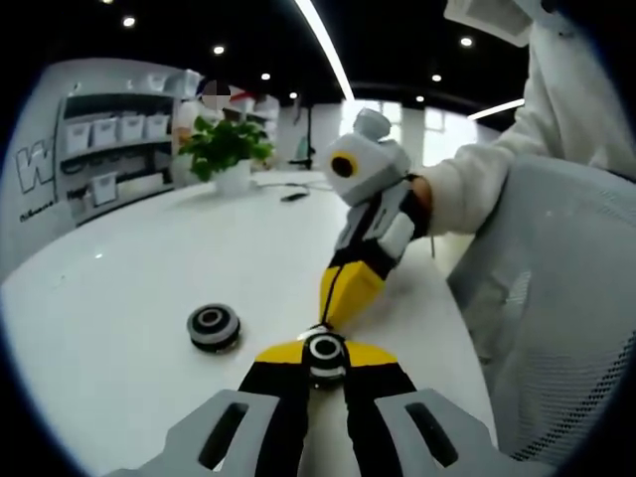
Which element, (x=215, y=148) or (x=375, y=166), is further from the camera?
(x=215, y=148)

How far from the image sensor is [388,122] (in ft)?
0.56

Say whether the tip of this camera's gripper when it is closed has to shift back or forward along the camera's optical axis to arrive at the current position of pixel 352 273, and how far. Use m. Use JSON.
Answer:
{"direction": "forward", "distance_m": 0.027}

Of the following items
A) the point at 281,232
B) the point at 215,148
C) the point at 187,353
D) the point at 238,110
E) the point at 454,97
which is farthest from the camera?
the point at 454,97

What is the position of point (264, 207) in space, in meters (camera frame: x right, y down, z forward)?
(-0.152, -0.096, 0.532)

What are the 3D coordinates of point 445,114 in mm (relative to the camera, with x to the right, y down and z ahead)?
(3091, -3255, 3928)

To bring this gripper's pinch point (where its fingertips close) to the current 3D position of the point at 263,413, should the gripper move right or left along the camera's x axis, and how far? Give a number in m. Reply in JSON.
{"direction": "left", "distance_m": 0.022}

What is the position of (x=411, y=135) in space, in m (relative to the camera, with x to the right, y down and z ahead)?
(2.187, -2.665, 4.386)

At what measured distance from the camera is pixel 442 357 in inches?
5.03

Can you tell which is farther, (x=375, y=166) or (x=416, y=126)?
(x=416, y=126)

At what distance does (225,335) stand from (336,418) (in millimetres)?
92

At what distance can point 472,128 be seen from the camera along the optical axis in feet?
12.60

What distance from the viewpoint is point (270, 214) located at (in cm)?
47.3

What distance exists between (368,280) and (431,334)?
81 millimetres

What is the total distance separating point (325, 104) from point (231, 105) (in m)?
2.74

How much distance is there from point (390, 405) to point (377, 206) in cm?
17.2

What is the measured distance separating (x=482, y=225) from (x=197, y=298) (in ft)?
1.17

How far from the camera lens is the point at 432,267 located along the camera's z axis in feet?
0.84

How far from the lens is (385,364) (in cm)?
8.1

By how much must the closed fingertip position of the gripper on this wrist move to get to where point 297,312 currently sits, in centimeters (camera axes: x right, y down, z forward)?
(-2.6, 0.3, 6.5)

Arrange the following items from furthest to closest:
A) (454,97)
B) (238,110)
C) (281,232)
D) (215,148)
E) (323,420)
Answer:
(454,97), (238,110), (215,148), (281,232), (323,420)

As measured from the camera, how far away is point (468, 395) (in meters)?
0.09

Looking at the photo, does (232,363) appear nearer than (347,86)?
Yes

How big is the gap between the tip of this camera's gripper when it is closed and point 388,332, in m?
0.07

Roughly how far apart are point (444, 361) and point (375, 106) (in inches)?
221.81

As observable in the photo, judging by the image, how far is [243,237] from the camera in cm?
34.1

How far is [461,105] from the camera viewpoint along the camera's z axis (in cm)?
351.2
